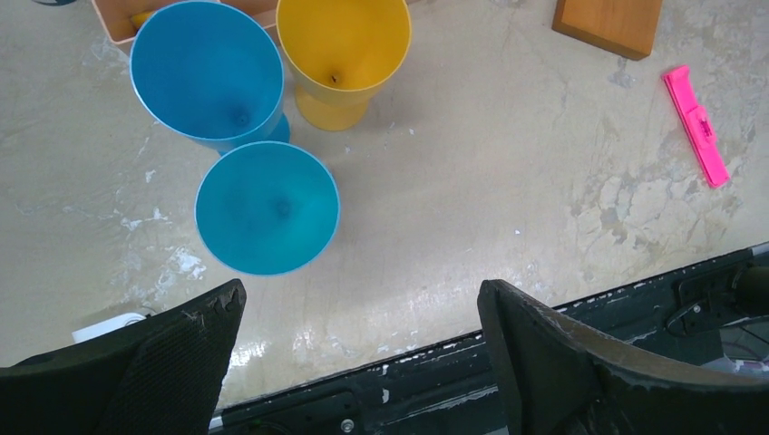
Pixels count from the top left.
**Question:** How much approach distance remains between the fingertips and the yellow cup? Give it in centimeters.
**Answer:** 23.8 cm or so.

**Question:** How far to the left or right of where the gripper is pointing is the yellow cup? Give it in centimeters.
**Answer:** About 2.8 cm to the left.

